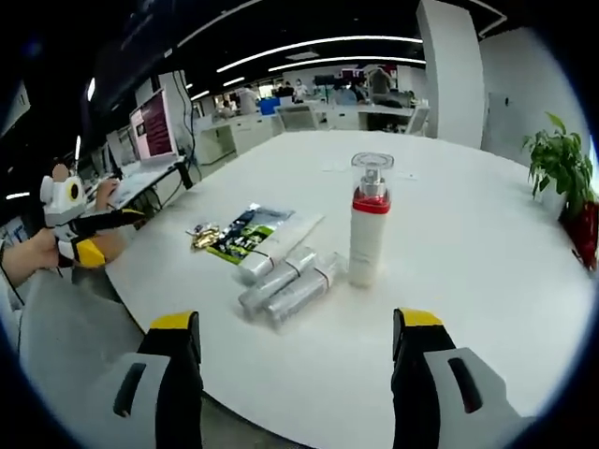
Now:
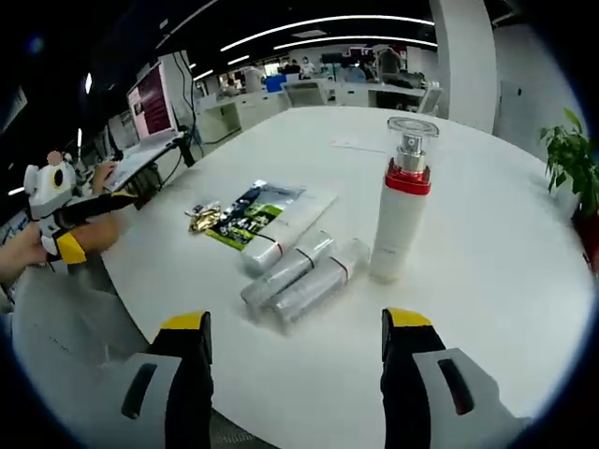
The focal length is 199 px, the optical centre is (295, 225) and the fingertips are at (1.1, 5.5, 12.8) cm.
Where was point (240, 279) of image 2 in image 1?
[237, 287]
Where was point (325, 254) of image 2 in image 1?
[309, 266]
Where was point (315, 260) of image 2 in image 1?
[301, 270]
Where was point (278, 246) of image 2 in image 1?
[270, 260]
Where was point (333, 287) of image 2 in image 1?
[315, 292]
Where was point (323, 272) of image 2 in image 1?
[308, 280]
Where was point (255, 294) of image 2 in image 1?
[250, 298]
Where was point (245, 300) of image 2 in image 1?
[242, 304]
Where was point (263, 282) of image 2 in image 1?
[257, 289]
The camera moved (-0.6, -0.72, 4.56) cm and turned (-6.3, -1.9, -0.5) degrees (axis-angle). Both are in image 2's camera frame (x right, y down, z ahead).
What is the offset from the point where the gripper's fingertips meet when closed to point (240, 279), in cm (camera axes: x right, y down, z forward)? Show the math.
Same point in image 1: (237, 287)
Lens distortion: too large to triangulate
Depth ≈ 24.3 cm
Right of the camera ≈ -7.2 cm
Down from the camera ≈ 6.9 cm
Offset = (right, down, depth) − fingertips = (-7.2, 6.9, 24.3) − (1.1, 5.5, 12.8) = (-8.3, 1.4, 11.5) cm
Between the fingers? no
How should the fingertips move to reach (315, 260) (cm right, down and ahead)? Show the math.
Same point in image 1: (301, 270)
Lens distortion: small
Corrected for the turn = (301, 270) rotated by (6.3, 1.9, 0.5) degrees = (307, 248)
Disparity in y = 248 − 260 = -12 px
Pixels from centre = 248 − 225 = 23 px
Depth = (focal length × move down − pixels from centre × move ahead) ÷ disparity = (199 × (-0.72) − 23 × 4.56) ÷ (-12) = (-143.28 − 104.88) ÷ (-12) = -248.16 ÷ (-12) = 20.7 cm
Right of the camera = (x − centre x) × depth ÷ focal length = (315 − 295) × 20.7 ÷ 199 = 2.1 cm
Down from the camera = (y − centre y) × depth ÷ focal length = (260 − 225) × 20.7 ÷ 199 = 3.6 cm
Offset = (right, down, depth) − fingertips = (2.1, 3.6, 20.7) − (1.1, 5.5, 12.8) = (1.0, -1.9, 7.9) cm
Between the fingers? no
